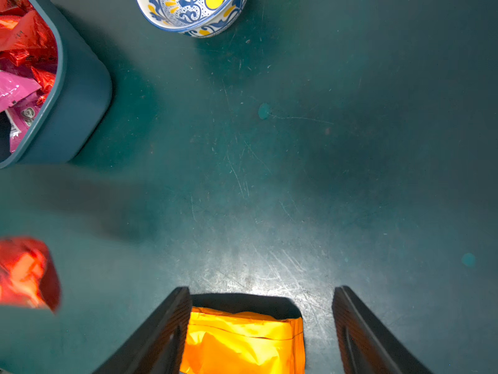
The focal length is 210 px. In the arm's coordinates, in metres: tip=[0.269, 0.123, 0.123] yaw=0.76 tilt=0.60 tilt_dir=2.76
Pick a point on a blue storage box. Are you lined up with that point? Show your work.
Blue storage box: at (73, 109)
Where the gripper would land if lowered vertically: (287, 249)
Error right in the image ≈ -0.231 m
Error up in the image ≈ 0.137 m
Image right, in the arm's axes = (cos(yaw), sin(yaw)) = (cos(0.76), sin(0.76)) = (0.725, 0.689)
Image up, in the arm's axes = (-sin(yaw), cos(yaw)) = (-0.689, 0.725)
Move = error right × image right + error up × image up = -0.231 × (0.725, 0.689) + 0.137 × (-0.689, 0.725) = (-0.262, -0.060) m
Target = tip + move = (0.269, 0.123) + (-0.262, -0.060) = (0.007, 0.063) m
Distance to move = √((-0.262)² + (-0.060)²) = 0.269 m
Lined up (within 0.02 m)? 0.269 ≥ 0.02, so no
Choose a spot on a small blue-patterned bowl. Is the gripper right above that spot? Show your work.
Small blue-patterned bowl: at (190, 12)
Where the gripper would land if lowered vertically: (287, 249)
Error right in the image ≈ -0.101 m
Error up in the image ≈ 0.232 m
Image right, in the arm's axes = (cos(yaw), sin(yaw)) = (cos(0.76), sin(0.76)) = (0.725, 0.689)
Image up, in the arm's axes = (-sin(yaw), cos(yaw)) = (-0.689, 0.725)
Move = error right × image right + error up × image up = -0.101 × (0.725, 0.689) + 0.232 × (-0.689, 0.725) = (-0.233, 0.099) m
Target = tip + move = (0.269, 0.123) + (-0.233, 0.099) = (0.036, 0.222) m
Distance to move = √((-0.233)² + 0.099²) = 0.253 m
Lined up (within 0.02 m)? 0.253 ≥ 0.02, so no
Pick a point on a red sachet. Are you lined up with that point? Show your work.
Red sachet: at (28, 47)
Where the gripper would land if lowered vertically: (287, 249)
Error right in the image ≈ -0.272 m
Error up in the image ≈ 0.198 m
Image right, in the arm's axes = (cos(yaw), sin(yaw)) = (cos(0.76), sin(0.76)) = (0.725, 0.689)
Image up, in the arm's axes = (-sin(yaw), cos(yaw)) = (-0.689, 0.725)
Move = error right × image right + error up × image up = -0.272 × (0.725, 0.689) + 0.198 × (-0.689, 0.725) = (-0.334, -0.044) m
Target = tip + move = (0.269, 0.123) + (-0.334, -0.044) = (-0.065, 0.079) m
Distance to move = √((-0.334)² + (-0.044)²) = 0.337 m
Lined up (within 0.02 m)? 0.337 ≥ 0.02, so no
